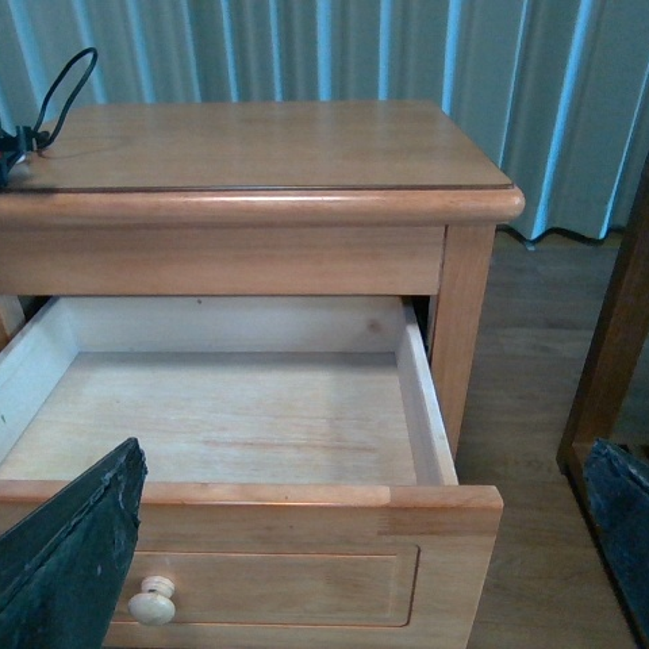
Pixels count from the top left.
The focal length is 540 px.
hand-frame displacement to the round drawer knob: 9 centimeters left, 21 centimeters down, 10 centimeters forward.
